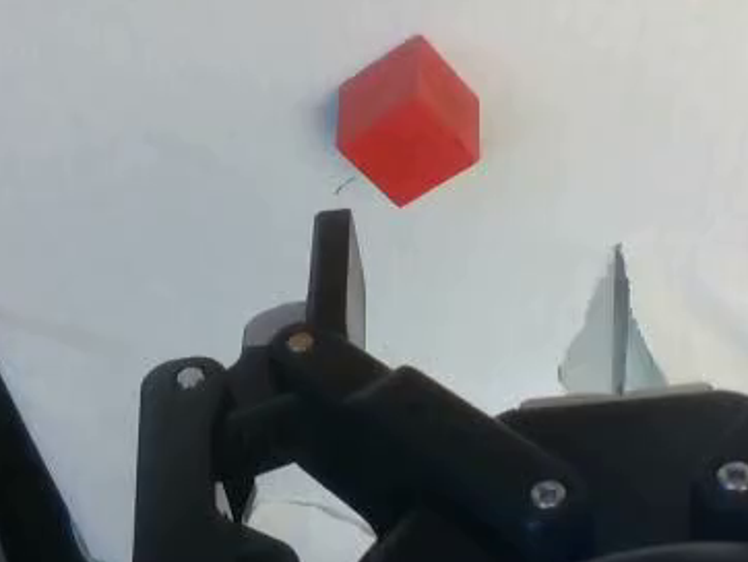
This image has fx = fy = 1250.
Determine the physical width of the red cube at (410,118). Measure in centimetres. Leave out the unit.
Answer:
6.7
